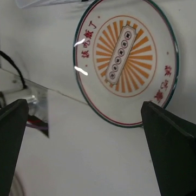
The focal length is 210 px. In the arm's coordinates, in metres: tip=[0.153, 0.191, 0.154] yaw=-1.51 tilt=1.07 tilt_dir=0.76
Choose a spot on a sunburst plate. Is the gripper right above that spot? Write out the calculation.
Sunburst plate: pixel (126, 57)
Going straight down, the gripper lands at: (187, 79)
Gap right in the picture ≈ -0.091 m
Gap up in the picture ≈ 0.024 m
Picture right, in the arm's axes = (cos(yaw), sin(yaw)) = (cos(-1.51), sin(-1.51)) = (0.061, -0.998)
Picture up, in the arm's axes = (-sin(yaw), cos(yaw)) = (0.998, 0.061)
Move = gap right · picture right + gap up · picture up = -0.091 · (0.061, -0.998) + 0.024 · (0.998, 0.061) = (0.018, 0.092) m
Target = tip + move = (0.153, 0.191) + (0.018, 0.092) = (0.171, 0.283) m
Distance to move = √(0.018² + 0.092²) = 0.094 m
Lined up (within 0.02 m)? 0.094 ≥ 0.02, so no
